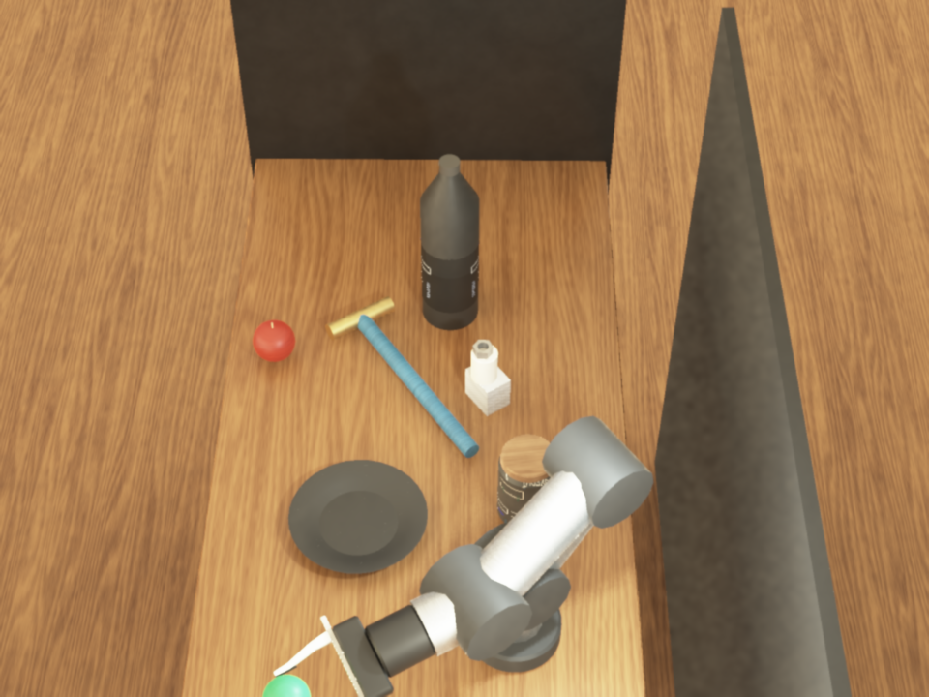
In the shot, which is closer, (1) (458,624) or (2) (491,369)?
(1) (458,624)

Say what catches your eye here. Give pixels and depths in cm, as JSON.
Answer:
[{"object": "cylinder", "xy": [484, 369], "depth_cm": 233.9}, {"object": "plate", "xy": [357, 516], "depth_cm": 227.3}]

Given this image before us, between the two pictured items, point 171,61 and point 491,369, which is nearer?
point 491,369

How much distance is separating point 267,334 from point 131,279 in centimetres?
145.4

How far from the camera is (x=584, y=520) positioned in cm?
196.1

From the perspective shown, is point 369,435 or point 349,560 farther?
point 369,435

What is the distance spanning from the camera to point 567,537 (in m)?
1.954

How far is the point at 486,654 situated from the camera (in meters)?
1.939

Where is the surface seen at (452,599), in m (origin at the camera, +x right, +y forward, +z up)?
(-0.014, 1.913, -0.297)

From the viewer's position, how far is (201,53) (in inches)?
171.45

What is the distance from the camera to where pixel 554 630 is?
6.937ft

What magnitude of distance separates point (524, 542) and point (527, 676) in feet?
0.860

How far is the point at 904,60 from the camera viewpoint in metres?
4.343

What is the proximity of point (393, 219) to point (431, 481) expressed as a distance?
54.7 cm

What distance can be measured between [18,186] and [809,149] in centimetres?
198.6

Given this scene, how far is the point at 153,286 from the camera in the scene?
12.396 feet

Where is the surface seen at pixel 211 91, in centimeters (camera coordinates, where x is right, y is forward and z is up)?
(-66.6, 425.0, 67.6)

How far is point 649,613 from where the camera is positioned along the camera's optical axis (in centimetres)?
318.8
